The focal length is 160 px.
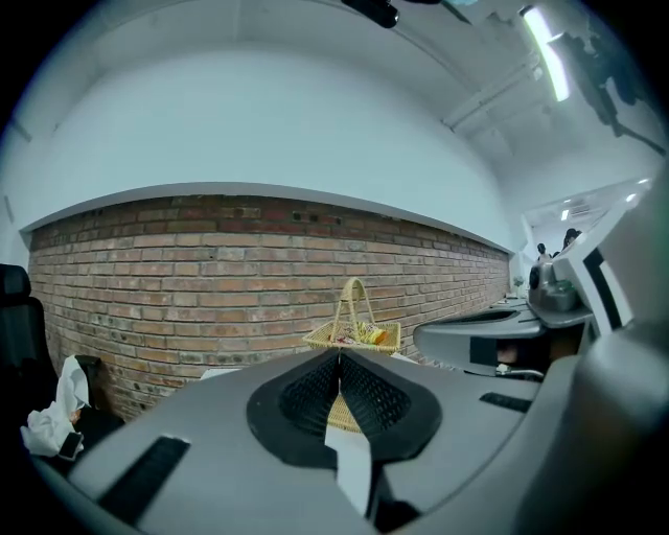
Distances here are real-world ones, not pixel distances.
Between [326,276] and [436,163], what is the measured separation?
1.129 m

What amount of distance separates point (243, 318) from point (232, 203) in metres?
0.464

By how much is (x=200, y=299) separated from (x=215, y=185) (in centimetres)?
42.2

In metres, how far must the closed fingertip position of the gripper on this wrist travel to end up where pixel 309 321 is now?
0.559

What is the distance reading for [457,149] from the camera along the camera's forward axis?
3.745 ft

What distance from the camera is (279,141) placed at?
51.2 centimetres

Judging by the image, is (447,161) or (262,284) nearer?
(262,284)

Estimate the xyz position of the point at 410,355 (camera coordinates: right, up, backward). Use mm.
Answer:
(426, -496, -819)

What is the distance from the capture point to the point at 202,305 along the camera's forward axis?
19.13 inches

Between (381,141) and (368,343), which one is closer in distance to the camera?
(368,343)

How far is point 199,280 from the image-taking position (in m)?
0.490

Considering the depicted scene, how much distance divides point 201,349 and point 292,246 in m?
0.555

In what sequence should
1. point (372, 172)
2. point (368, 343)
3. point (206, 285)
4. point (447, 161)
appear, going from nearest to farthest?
point (368, 343)
point (206, 285)
point (372, 172)
point (447, 161)

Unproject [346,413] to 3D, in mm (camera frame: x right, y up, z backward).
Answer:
(20, -312, -280)

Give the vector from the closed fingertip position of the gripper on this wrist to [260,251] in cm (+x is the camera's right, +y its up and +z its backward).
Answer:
(-30.9, 13.2, -47.6)

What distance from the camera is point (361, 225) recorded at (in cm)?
76.1

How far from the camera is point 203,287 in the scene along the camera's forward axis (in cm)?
49.4

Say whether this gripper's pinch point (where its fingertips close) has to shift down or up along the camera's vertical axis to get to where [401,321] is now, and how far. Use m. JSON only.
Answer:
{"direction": "down", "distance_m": 0.219}

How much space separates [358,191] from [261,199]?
1.334 ft

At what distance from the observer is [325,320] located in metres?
0.659

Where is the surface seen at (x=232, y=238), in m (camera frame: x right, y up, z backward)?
(-0.409, 0.127, -0.548)

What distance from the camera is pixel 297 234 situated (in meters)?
0.644

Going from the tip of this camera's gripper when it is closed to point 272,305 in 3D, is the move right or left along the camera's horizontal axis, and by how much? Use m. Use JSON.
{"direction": "left", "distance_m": 0.261}

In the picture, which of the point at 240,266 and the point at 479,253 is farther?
the point at 479,253

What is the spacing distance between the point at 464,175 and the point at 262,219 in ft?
5.579

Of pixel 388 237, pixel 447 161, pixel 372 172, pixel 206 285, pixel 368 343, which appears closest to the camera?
pixel 368 343

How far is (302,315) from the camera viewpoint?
625 millimetres
